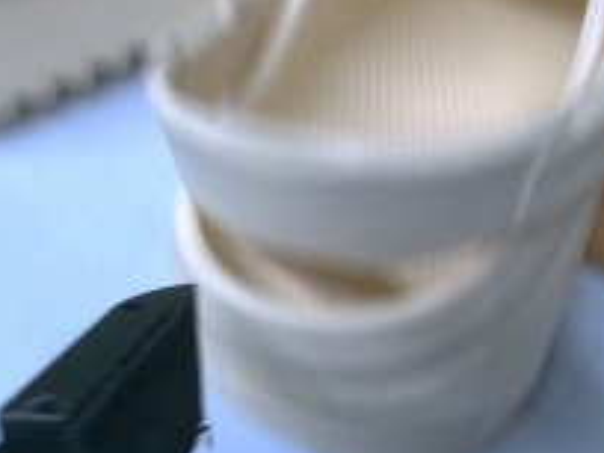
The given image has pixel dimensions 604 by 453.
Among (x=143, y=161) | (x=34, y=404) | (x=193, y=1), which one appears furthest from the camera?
(x=193, y=1)

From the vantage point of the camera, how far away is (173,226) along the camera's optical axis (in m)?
0.22

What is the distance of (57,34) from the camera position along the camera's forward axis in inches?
10.55

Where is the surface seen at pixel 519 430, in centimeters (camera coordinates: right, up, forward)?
(5.6, -5.2, 15.6)

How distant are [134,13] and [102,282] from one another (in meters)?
0.12

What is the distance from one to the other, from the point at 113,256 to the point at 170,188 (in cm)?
3.2

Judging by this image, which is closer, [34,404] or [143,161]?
[34,404]

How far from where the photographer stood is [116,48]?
0.923ft

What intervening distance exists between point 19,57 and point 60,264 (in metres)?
0.09

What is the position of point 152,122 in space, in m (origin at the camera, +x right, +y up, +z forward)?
(-0.057, 0.040, 0.263)

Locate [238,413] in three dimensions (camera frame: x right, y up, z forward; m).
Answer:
(-0.016, -0.049, 0.169)

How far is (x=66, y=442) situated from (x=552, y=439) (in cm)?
12.8

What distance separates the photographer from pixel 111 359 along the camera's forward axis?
0.245ft

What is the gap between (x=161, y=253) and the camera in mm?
217

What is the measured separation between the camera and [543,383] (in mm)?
163

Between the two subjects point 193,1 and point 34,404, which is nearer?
point 34,404

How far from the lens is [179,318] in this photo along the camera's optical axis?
3.45 inches

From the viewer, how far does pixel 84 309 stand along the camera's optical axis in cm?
20.7

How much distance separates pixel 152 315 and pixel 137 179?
16.4 centimetres

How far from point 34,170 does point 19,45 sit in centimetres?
4.9

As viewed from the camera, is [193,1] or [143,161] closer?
[143,161]

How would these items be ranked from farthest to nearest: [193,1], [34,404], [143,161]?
[193,1], [143,161], [34,404]

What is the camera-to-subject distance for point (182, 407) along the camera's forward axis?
8.7 centimetres
